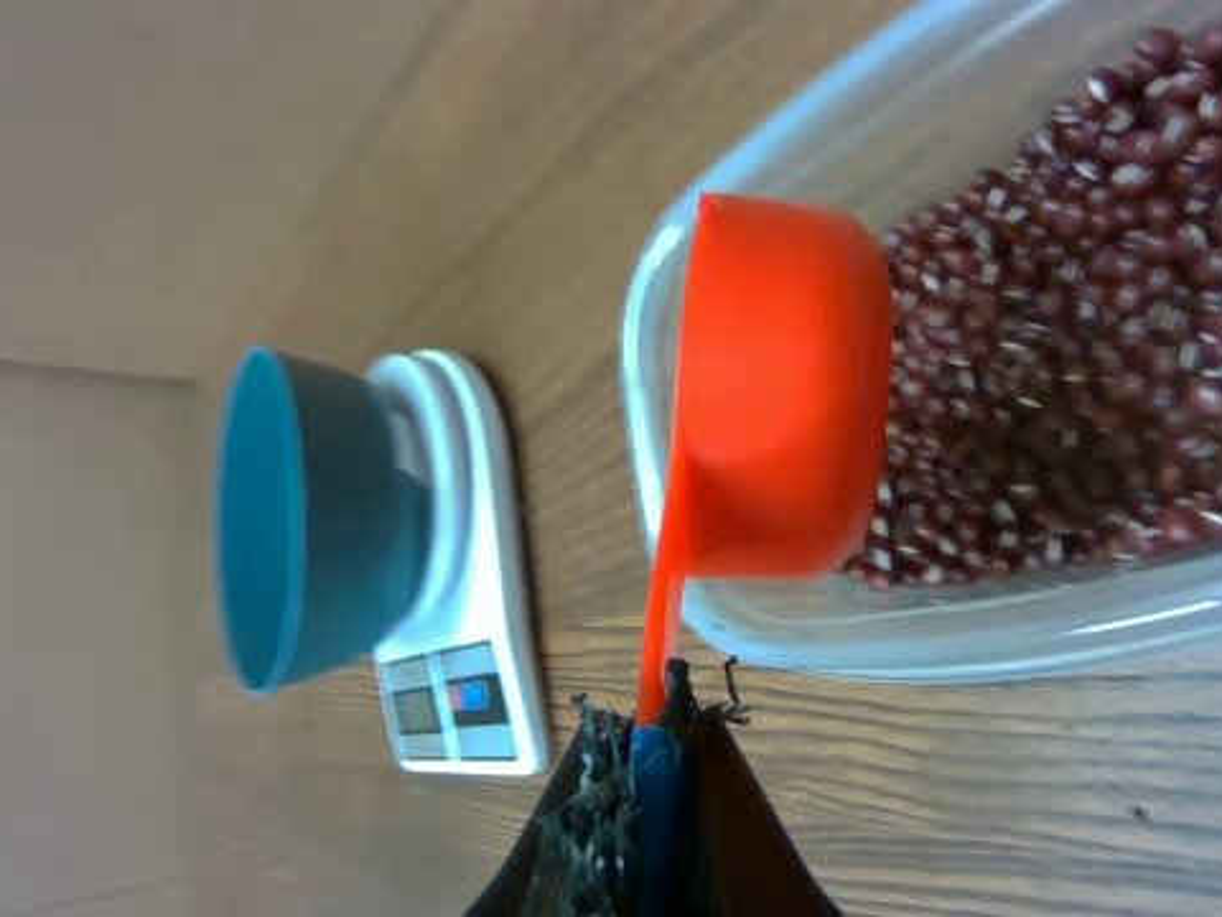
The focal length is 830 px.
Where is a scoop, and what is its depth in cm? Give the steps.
Pixel: (790, 309)
Endpoints: (669, 458), (877, 483)
Size in pixels = √((877 - 669)² + (483 - 458)²) = 209 px
Real size ≈ 3.1 cm
Depth = focal length · real size / size in pixels = 830 · 3.1 / 209 = 12.3 cm
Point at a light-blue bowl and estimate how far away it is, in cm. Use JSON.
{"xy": [319, 508], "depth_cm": 34.0}
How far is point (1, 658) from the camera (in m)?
0.93
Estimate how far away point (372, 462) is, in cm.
36.7
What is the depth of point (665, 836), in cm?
6.9
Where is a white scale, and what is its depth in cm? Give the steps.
Pixel: (456, 663)
Endpoints: (415, 352), (471, 774)
Size in pixels = √((471 - 415)² + (774 - 352)²) = 426 px
Real size ≈ 21.1 cm
Depth = focal length · real size / size in pixels = 830 · 21.1 / 426 = 41.1 cm
